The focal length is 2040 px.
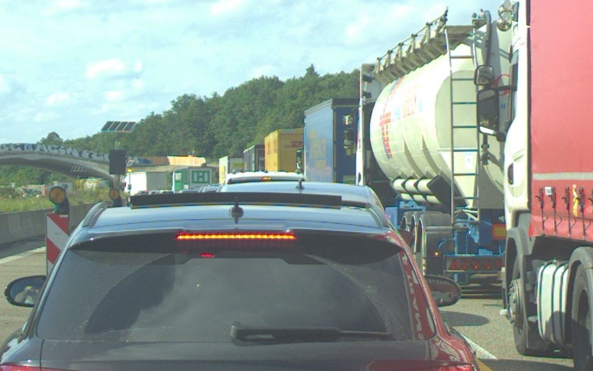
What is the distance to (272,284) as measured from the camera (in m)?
6.56

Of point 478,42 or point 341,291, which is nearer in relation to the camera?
point 341,291

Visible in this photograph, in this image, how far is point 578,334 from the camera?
15.9 meters

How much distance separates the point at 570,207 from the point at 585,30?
5.18ft

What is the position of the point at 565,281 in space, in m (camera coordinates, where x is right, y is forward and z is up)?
(2.17, 16.51, -0.77)

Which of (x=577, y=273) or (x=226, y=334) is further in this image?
(x=577, y=273)

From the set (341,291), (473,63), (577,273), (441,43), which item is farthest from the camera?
(441,43)

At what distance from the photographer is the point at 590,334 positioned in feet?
50.3

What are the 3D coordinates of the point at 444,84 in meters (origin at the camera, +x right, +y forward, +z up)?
(2.06, 28.52, 1.39)

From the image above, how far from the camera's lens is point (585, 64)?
1523 cm

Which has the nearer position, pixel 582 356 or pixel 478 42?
pixel 582 356

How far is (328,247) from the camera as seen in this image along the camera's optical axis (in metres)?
6.81

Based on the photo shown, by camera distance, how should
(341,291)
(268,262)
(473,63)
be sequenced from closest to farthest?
1. (341,291)
2. (268,262)
3. (473,63)

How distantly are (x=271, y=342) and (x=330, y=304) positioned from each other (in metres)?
0.25

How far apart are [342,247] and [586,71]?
865cm

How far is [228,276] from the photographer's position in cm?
654

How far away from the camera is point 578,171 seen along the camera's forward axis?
15698 mm

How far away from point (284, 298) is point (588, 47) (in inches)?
348

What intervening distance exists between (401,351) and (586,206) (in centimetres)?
880

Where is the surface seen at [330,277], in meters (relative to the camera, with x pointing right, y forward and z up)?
(0.11, 6.50, -0.29)

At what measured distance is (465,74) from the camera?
85.9 feet

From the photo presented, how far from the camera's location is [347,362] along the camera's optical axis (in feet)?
21.1

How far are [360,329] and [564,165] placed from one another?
9.67m
